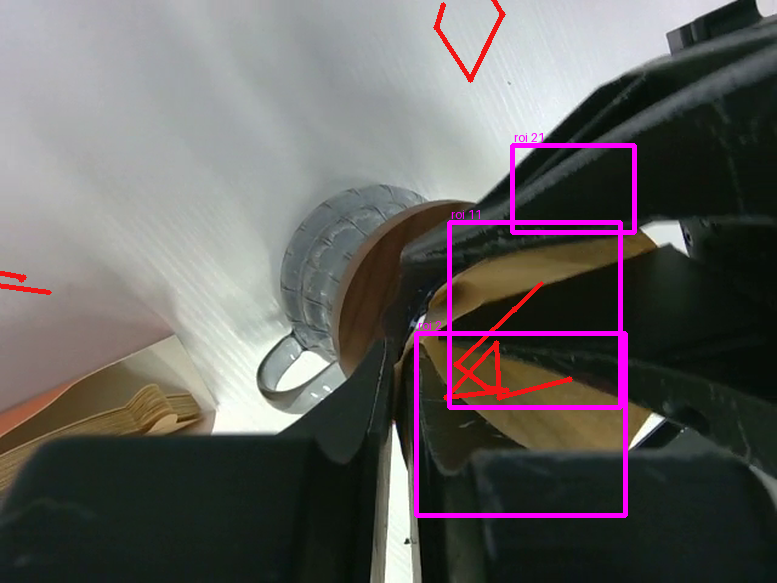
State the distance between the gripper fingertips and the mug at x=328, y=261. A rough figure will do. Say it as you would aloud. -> Ten centimetres
